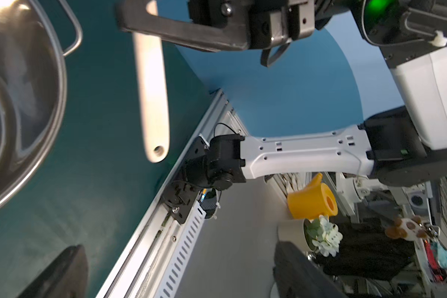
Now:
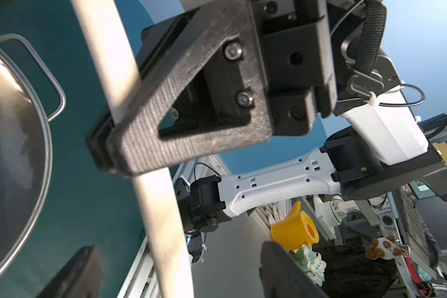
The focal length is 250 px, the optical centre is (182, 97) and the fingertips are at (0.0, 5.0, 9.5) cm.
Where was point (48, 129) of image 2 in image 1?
[63, 62]
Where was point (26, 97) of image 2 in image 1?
[37, 20]
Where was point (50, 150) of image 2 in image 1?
[64, 84]
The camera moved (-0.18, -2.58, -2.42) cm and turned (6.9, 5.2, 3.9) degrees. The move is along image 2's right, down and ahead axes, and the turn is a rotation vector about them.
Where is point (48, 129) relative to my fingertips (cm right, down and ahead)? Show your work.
Match in image 1: (63, 62)
Lens distortion: small, but non-square pixels can throw off triangulation
Depth by eye ~ 25.0 cm
Right of the camera ~ -13.4 cm
Down from the camera ~ 3.0 cm
Offset = (right, down, depth) - fingertips = (-13.4, 3.0, 25.0) - (0.0, 5.0, 9.5) = (-13.4, -2.0, 15.5) cm
If I closed now, would that point be between the fingertips? no
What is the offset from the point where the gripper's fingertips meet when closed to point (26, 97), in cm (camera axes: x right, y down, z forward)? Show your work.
Match in image 1: (37, 20)
Lens distortion: small, but non-square pixels can throw off triangulation
Depth by eye ~ 25.9 cm
Right of the camera = (x - centre x) * depth / focal length = (26 - 182) * 25.9 / 250 = -16.2 cm
Down from the camera = (y - centre y) * depth / focal length = (97 - 97) * 25.9 / 250 = 0.0 cm
Offset = (right, down, depth) - fingertips = (-16.2, 0.0, 25.9) - (0.0, 5.0, 9.5) = (-16.2, -5.0, 16.4) cm
If I closed now, would that point be between the fingertips? no
